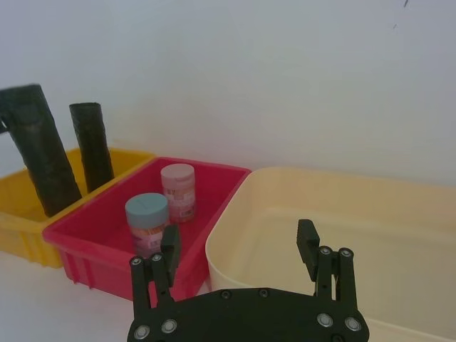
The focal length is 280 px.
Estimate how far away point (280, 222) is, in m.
0.428
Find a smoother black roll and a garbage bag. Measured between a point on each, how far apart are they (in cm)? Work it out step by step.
Smoother black roll: at (92, 147), depth: about 43.8 cm
Garbage bag: at (40, 156), depth: about 34.0 cm
Gap in the image plane: about 2.6 cm
Depth gap = 43.8 - 34.0 = 9.8 cm
Straight-line distance = sqrt(gap in the image plane^2 + depth gap^2) = sqrt(2.6^2 + 9.8^2) = 10.1 cm
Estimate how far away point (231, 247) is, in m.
0.352
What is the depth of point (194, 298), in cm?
11.5
